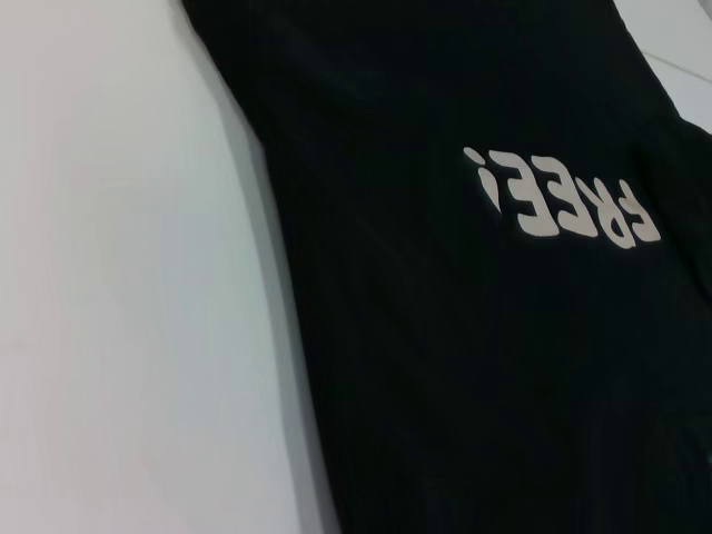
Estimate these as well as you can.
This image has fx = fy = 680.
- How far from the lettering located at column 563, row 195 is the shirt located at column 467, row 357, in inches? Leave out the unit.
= 6
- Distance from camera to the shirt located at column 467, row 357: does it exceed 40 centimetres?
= no
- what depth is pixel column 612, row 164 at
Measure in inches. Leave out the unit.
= 18
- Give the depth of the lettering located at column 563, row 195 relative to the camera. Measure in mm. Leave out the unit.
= 388
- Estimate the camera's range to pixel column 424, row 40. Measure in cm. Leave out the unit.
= 39
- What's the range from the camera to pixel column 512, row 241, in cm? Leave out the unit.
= 33
